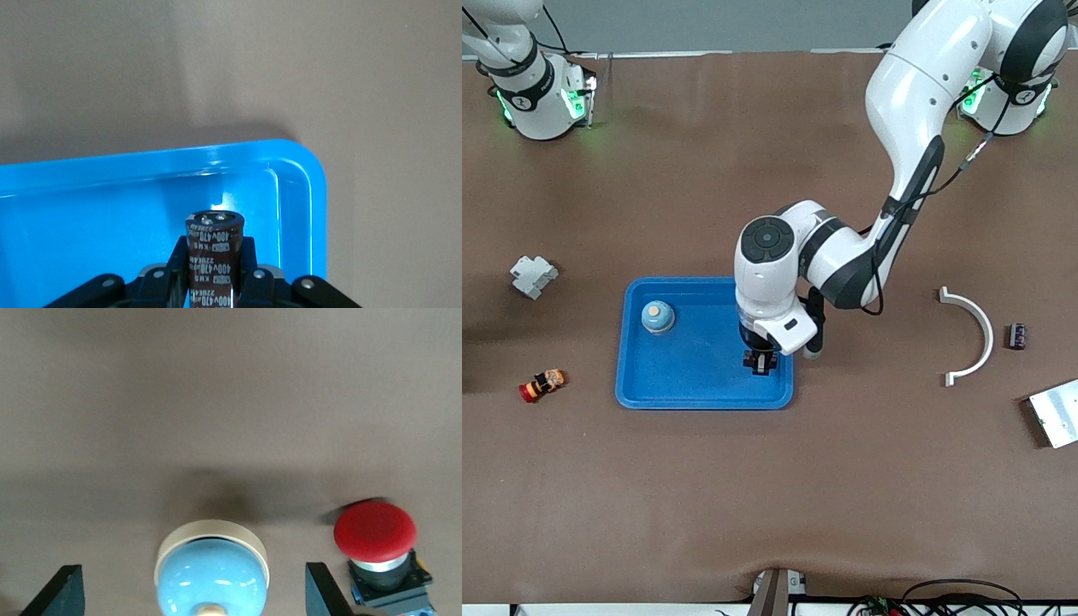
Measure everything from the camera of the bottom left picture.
Relative to the hand, does the red push button located at (376, 534) fall on the left or right?
Right, judging by the image.
I need to line up with the light-blue bell located at (212, 580). How far sideways?
Maybe 0.8 centimetres right.
how far ahead along the gripper direction is the red push button located at (376, 534)
1.5 centimetres from the fingertips.
